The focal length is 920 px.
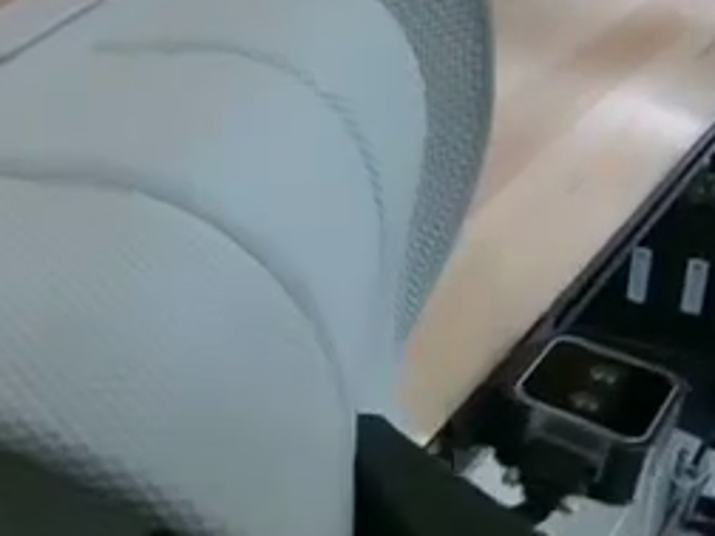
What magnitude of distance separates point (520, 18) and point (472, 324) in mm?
98

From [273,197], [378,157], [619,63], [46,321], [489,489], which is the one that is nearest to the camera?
[46,321]

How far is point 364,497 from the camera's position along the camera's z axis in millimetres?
86

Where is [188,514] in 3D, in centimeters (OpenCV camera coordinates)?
(-1.3, 1.9, 7.1)

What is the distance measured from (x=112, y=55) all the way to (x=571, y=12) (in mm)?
248

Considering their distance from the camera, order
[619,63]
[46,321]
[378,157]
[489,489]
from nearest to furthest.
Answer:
1. [46,321]
2. [378,157]
3. [489,489]
4. [619,63]

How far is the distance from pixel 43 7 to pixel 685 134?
1.463ft

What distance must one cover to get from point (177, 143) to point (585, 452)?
0.242 m

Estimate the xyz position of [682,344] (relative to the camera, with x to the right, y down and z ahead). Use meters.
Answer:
(0.254, 0.062, 0.769)

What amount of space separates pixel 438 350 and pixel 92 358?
0.228m

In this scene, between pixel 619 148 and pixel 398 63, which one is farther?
pixel 619 148

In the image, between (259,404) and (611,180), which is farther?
(611,180)

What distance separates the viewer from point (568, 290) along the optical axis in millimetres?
401

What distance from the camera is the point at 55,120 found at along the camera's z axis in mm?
92

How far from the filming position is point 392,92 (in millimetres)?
125

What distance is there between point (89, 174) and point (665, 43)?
38.5 cm

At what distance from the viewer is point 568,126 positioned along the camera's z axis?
1.141 feet

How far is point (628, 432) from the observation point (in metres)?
0.305

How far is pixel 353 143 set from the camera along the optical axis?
0.370 feet

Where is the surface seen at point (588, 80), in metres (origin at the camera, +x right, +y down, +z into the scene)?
(0.083, -0.068, 0.353)

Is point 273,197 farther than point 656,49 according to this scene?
No

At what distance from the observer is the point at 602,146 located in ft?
1.274

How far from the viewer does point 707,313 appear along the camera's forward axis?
0.744 meters
